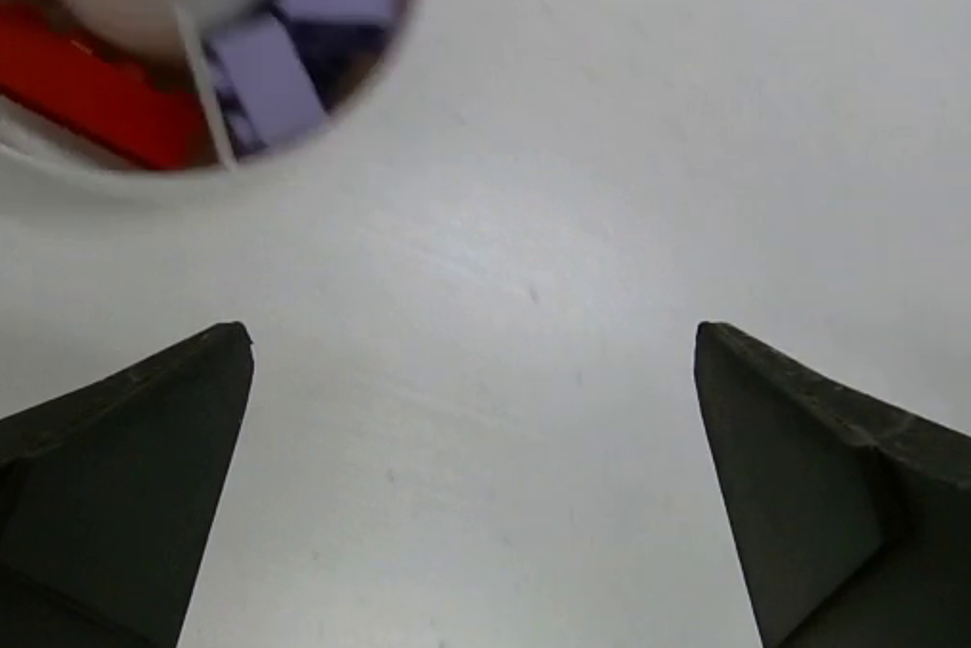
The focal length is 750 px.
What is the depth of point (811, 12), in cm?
37.5
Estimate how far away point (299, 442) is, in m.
0.283
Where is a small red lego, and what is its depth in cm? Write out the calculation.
Position in the image: (39, 65)
Opposite edges: (65, 125), (102, 59)
Span in pixels = sqrt((102 - 65)^2 + (125 - 59)^2) = 76 px
Real span: about 2.1 cm
Depth = focal length * real span / span in pixels = 750 * 2.1 / 76 = 20.7 cm
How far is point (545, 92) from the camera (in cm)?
32.3
